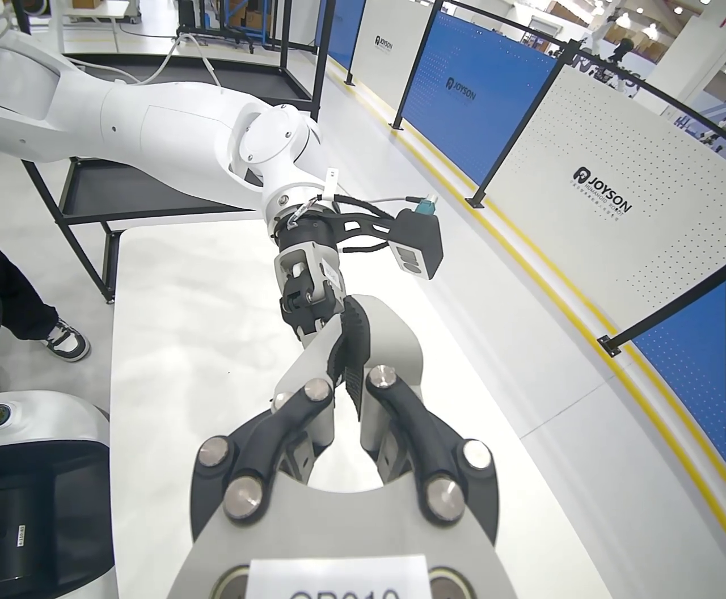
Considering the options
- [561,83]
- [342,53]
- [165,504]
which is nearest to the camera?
[165,504]

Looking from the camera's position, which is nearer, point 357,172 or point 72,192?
point 72,192

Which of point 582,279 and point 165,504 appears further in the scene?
point 582,279

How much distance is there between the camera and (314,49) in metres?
3.139

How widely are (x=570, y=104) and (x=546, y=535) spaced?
195.1cm

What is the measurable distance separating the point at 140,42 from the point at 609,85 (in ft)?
12.147

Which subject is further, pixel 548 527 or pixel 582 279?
pixel 582 279

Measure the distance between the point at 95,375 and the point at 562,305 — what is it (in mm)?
2209

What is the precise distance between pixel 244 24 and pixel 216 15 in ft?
0.967

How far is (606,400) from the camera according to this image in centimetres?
129.4

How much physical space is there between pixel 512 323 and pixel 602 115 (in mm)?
1173

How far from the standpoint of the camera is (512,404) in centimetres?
116.0

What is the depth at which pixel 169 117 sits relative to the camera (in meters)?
0.265

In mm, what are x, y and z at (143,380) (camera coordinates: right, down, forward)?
(-301, 117, 392)

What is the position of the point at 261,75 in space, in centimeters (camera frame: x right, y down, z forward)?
(-31.3, -76.9, 90.4)

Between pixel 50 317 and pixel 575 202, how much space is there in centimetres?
236.7

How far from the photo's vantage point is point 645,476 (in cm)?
111.0

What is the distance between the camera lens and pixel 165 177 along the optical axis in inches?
11.94

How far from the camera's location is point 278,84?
0.888 meters

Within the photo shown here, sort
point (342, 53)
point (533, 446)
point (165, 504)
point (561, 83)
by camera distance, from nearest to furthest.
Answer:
point (165, 504) → point (533, 446) → point (561, 83) → point (342, 53)

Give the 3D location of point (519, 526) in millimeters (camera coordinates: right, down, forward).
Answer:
(243, 328, 382)

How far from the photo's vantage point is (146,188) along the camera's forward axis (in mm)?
863

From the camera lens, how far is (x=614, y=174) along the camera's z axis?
1.302m
